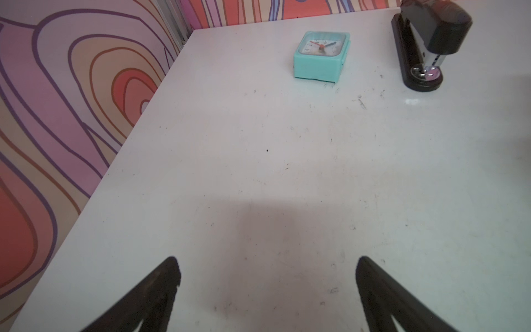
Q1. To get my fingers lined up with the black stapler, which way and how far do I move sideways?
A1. right by 6.5 in

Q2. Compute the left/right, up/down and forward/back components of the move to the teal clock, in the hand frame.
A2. right by 2.6 in, up by 3.8 in, forward by 7.6 in

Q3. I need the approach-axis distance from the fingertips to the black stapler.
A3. about 6.2 in

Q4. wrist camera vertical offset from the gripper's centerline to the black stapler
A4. up by 4.7 in

